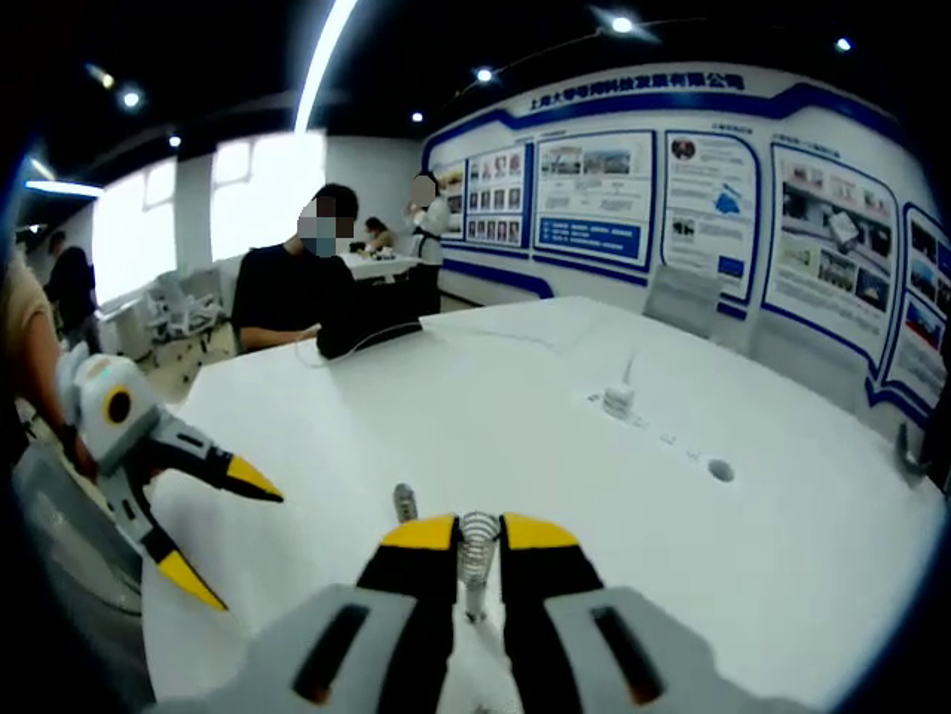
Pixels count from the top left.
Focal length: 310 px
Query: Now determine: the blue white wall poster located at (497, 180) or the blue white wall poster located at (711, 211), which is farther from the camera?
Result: blue white wall poster located at (497, 180)
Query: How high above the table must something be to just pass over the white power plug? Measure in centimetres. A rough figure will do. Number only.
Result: 4
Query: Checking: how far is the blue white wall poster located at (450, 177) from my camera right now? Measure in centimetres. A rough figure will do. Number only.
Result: 354
